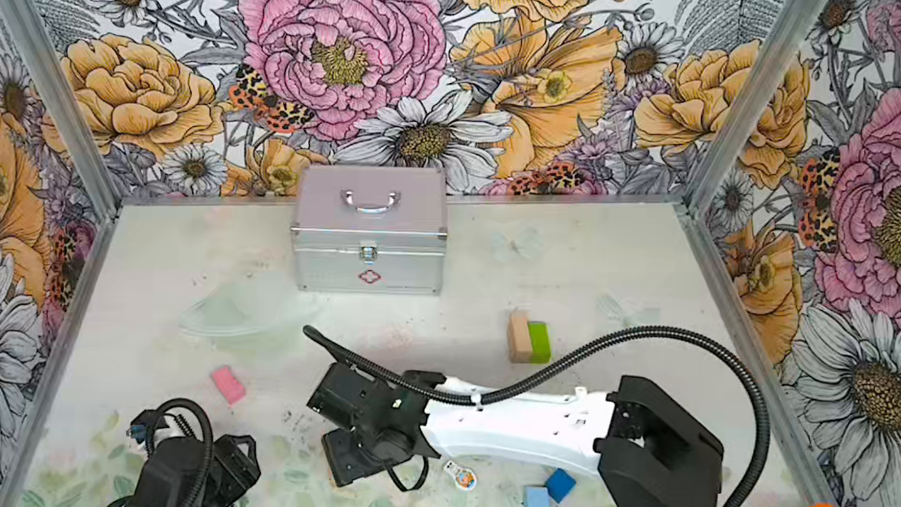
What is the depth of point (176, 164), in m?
1.217
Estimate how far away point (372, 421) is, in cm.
66.4
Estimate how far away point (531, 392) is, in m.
0.553
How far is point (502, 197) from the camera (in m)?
1.293
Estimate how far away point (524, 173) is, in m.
1.238
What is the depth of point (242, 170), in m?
1.219
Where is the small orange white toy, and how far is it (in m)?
(464, 478), 0.867 m
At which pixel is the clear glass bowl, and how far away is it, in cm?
(254, 321), 106.7 cm
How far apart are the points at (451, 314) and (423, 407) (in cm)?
47.5
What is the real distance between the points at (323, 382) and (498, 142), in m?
0.676
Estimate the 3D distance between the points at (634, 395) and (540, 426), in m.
0.081
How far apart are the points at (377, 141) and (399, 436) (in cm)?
68.5
